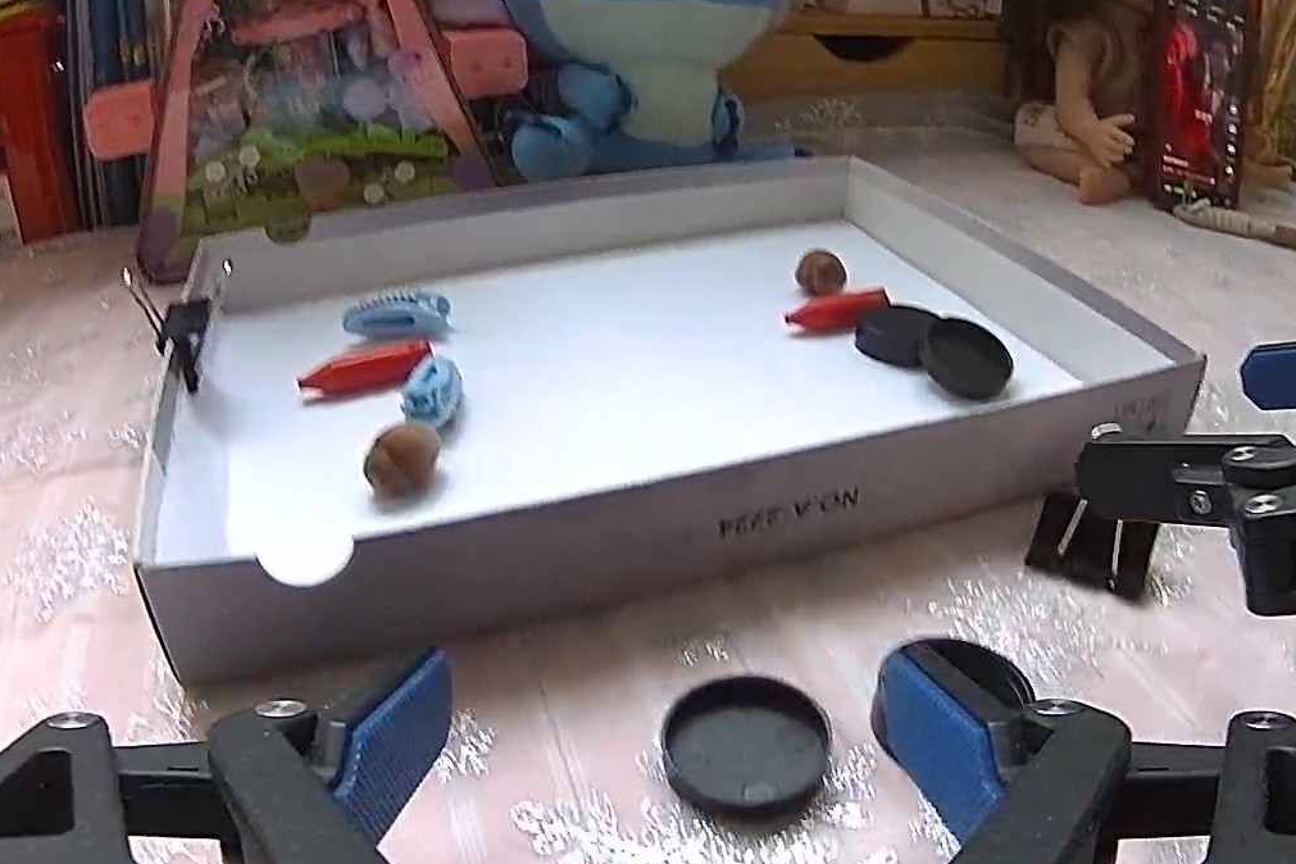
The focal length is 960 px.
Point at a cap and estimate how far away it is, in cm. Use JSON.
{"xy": [747, 747], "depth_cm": 18.0}
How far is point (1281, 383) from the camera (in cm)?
22.1
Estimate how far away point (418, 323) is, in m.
0.331
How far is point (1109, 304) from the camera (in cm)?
30.6
